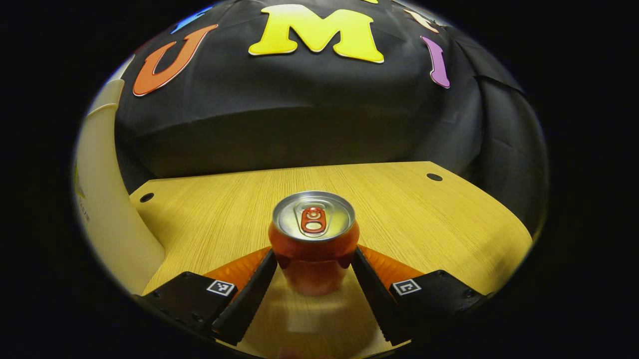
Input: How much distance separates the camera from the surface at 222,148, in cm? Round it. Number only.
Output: 34
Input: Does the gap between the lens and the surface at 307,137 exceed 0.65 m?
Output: no
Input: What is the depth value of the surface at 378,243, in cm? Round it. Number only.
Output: 19
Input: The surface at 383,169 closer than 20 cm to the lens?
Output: no
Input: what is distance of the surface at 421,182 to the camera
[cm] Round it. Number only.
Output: 37
